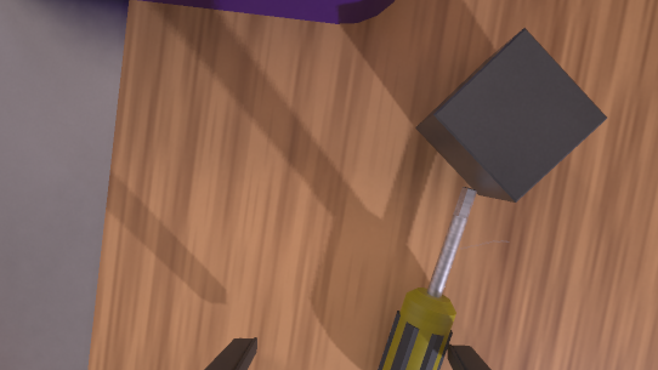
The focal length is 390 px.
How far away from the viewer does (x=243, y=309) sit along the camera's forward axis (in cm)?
14.3

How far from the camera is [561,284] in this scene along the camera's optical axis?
0.14 meters

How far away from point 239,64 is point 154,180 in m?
0.05

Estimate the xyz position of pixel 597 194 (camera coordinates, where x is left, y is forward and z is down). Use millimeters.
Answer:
(-96, 133, 4)

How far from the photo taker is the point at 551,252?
0.442 ft

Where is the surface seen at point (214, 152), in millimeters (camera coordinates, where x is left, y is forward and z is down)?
(41, 142, -12)

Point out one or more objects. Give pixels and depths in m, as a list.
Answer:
- screwdriver (421, 331): 0.121 m
- cube (511, 120): 0.102 m

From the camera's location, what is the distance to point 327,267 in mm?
141

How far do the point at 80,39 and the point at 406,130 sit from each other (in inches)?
4.79

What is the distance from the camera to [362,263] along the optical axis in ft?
0.46

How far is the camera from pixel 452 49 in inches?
5.30

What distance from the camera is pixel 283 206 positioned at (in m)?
0.14

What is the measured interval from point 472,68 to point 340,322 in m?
0.10

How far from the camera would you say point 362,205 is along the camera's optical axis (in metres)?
0.14

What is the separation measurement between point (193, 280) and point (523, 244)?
0.399 ft
